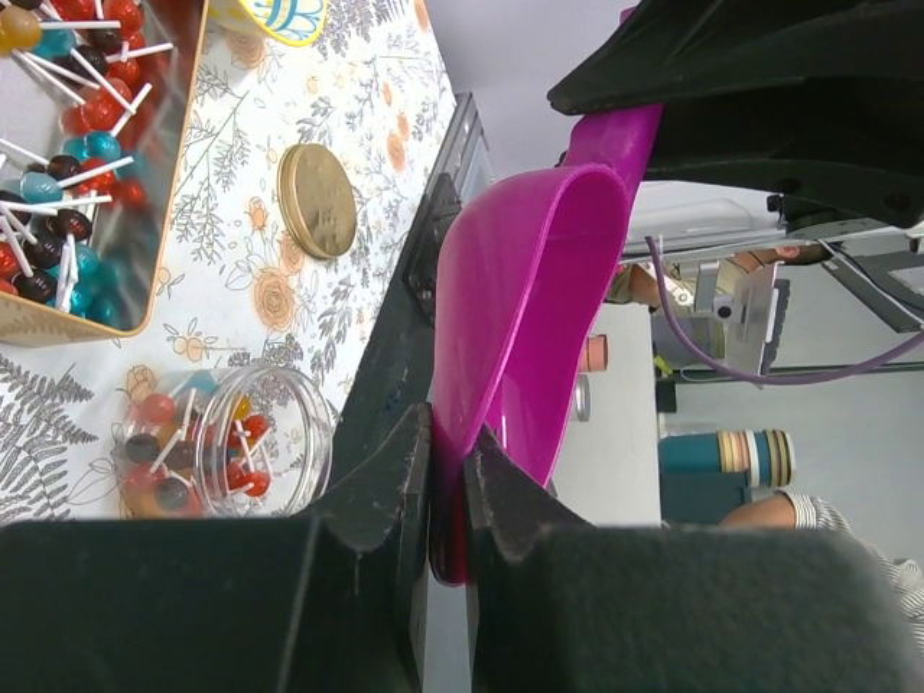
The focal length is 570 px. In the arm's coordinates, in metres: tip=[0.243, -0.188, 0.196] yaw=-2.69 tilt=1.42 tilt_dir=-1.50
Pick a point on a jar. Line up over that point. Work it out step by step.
Jar: pixel (223, 441)
Spot straight below the gripper: (4, 445)
Gap right in the image: about 0.076 m
Gap up in the image: about 0.011 m
Image right, in the arm's axes = (cos(yaw), sin(yaw)) = (cos(-2.69), sin(-2.69)) = (-0.900, -0.436)
Image up, in the arm's axes = (-sin(yaw), cos(yaw)) = (0.436, -0.900)
Move = gap right * image right + gap up * image up = 0.076 * (-0.900, -0.436) + 0.011 * (0.436, -0.900) = (-0.064, -0.043) m
New position = tip + move = (0.243, -0.188) + (-0.064, -0.043) = (0.179, -0.231) m
Length of the move = sqrt((-0.064)^2 + (-0.043)^2) = 0.077 m
Already lined up (within 0.02 m)? 0.077 >= 0.02, so no
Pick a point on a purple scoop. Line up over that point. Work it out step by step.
Purple scoop: pixel (530, 253)
Spot straight below the gripper: (4, 445)
Gap right in the image: about -0.021 m (as if seen from straight overhead; perspective puts the point's pixel right of the landing spot)
Gap up in the image: about 0.034 m
Image right, in the arm's axes = (cos(yaw), sin(yaw)) = (cos(-2.69), sin(-2.69)) = (-0.900, -0.436)
Image up, in the arm's axes = (-sin(yaw), cos(yaw)) = (0.436, -0.900)
Move = gap right * image right + gap up * image up = -0.021 * (-0.900, -0.436) + 0.034 * (0.436, -0.900) = (0.034, -0.021) m
New position = tip + move = (0.243, -0.188) + (0.034, -0.021) = (0.277, -0.209) m
Length of the move = sqrt(0.034^2 + (-0.021)^2) = 0.040 m
Already lined up (within 0.02 m)? 0.040 >= 0.02, so no
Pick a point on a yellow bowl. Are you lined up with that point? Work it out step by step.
Yellow bowl: pixel (293, 22)
Spot straight below the gripper: (4, 445)
Gap right in the image: about 0.077 m
Gap up in the image: about 0.259 m
Image right, in the arm's axes = (cos(yaw), sin(yaw)) = (cos(-2.69), sin(-2.69)) = (-0.900, -0.436)
Image up, in the arm's axes = (-sin(yaw), cos(yaw)) = (0.436, -0.900)
Move = gap right * image right + gap up * image up = 0.077 * (-0.900, -0.436) + 0.259 * (0.436, -0.900) = (0.044, -0.267) m
New position = tip + move = (0.243, -0.188) + (0.044, -0.267) = (0.287, -0.455) m
Length of the move = sqrt(0.044^2 + (-0.267)^2) = 0.271 m
Lined up (within 0.02 m)? 0.271 >= 0.02, so no
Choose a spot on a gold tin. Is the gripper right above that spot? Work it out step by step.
Gold tin: pixel (315, 191)
Spot straight below the gripper: (4, 445)
Gap right in the image: about 0.157 m
Gap up in the image: about 0.198 m
Image right, in the arm's axes = (cos(yaw), sin(yaw)) = (cos(-2.69), sin(-2.69)) = (-0.900, -0.436)
Image up, in the arm's axes = (-sin(yaw), cos(yaw)) = (0.436, -0.900)
Move = gap right * image right + gap up * image up = 0.157 * (-0.900, -0.436) + 0.198 * (0.436, -0.900) = (-0.055, -0.247) m
New position = tip + move = (0.243, -0.188) + (-0.055, -0.247) = (0.188, -0.435) m
Length of the move = sqrt((-0.055)^2 + (-0.247)^2) = 0.253 m
Lined up (within 0.02 m)? 0.253 >= 0.02, so no
